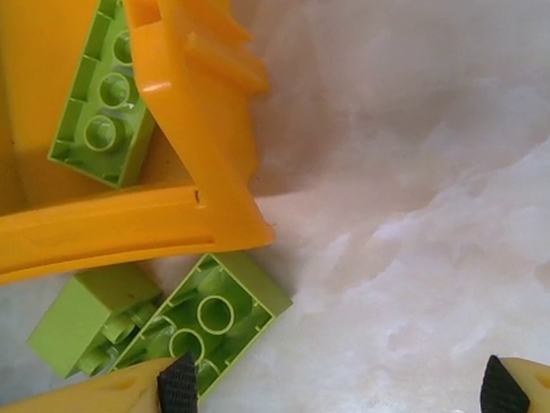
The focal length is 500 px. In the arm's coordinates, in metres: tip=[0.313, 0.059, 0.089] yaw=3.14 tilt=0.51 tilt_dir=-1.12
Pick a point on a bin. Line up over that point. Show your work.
Bin: pixel (42, 76)
Going straight down, the gripper lands at: (392, 296)
Error right in the picture ≈ -0.139 m
Error up in the picture ≈ 0.084 m
Picture right, in the arm's axes = (cos(yaw), sin(yaw)) = (cos(3.14), sin(3.14)) = (-1.000, 0.002)
Picture up, in the arm's axes = (-sin(yaw), cos(yaw)) = (-0.002, -1.000)
Move = error right × picture right + error up × picture up = -0.139 × (-1.000, 0.002) + 0.084 × (-0.002, -1.000) = (0.139, -0.084) m
New position = tip + move = (0.313, 0.059) + (0.139, -0.084) = (0.452, -0.025) m
Length of the move = √(0.139² + (-0.084)²) = 0.162 m
Lined up before moving (within 0.02 m)? 0.162 ≥ 0.02, so no
